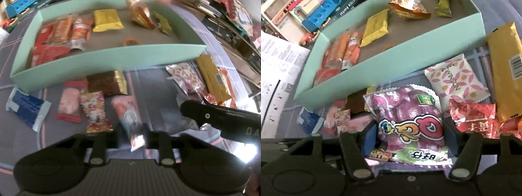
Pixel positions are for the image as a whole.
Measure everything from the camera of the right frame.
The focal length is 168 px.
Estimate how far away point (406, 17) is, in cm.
31.5
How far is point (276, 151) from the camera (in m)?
0.122
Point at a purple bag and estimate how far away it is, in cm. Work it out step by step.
Pixel: (408, 115)
Edge pixels: (402, 86), (411, 164)
Apparent size = √((411 − 402)² + (164 − 86)²) = 79 px
True size ≈ 6.2 cm
Distance = focal length × true size ÷ apparent size = 168 × 6.2 ÷ 79 = 13.2 cm
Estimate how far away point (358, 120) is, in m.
0.243
